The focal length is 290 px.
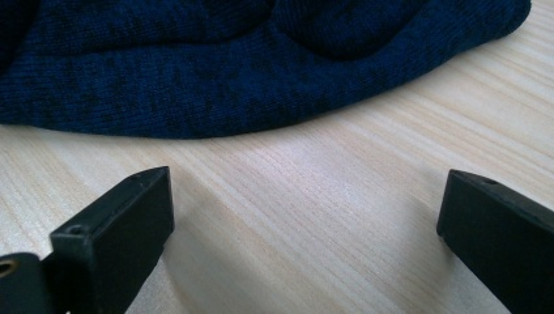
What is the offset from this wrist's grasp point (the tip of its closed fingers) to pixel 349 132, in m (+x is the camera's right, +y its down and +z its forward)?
(0.021, -0.016, 0.004)

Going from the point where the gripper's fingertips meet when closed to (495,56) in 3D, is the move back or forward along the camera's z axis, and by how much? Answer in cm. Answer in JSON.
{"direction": "forward", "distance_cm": 2.3}

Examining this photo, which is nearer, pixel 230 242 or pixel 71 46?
pixel 230 242

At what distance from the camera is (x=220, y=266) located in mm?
94

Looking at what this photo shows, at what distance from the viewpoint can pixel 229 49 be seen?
13.1 cm

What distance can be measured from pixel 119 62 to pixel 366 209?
0.12 meters

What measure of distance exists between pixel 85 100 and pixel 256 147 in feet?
0.24

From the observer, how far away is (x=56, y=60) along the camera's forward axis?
0.12 m

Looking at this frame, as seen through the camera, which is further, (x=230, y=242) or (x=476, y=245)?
(x=230, y=242)

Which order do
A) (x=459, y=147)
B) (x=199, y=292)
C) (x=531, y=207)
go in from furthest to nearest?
(x=459, y=147)
(x=199, y=292)
(x=531, y=207)

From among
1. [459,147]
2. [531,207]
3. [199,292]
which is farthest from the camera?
[459,147]

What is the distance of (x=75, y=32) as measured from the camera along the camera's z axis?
0.405ft

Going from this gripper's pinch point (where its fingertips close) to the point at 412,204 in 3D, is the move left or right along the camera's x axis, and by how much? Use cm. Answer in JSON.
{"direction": "right", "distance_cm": 4.1}

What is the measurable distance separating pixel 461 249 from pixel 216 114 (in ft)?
0.31

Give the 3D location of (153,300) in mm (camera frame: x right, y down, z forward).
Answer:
(-39, 46, 90)

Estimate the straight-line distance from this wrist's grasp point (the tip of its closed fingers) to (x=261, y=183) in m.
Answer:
0.02

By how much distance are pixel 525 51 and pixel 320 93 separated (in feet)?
0.35

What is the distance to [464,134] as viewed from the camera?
11.6cm

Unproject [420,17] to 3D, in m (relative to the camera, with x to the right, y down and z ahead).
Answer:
(0.065, -0.063, 0.129)

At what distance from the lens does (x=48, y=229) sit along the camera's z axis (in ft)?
0.33

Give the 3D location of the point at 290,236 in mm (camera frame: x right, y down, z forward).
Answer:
(5, 28, 98)

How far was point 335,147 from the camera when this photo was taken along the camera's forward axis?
114 mm

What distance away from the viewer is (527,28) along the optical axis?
0.470 feet

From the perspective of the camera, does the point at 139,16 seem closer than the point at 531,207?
No

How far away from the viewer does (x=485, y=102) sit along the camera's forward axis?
0.404 ft

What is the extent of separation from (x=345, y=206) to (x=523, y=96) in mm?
97

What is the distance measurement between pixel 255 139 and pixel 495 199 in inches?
3.15
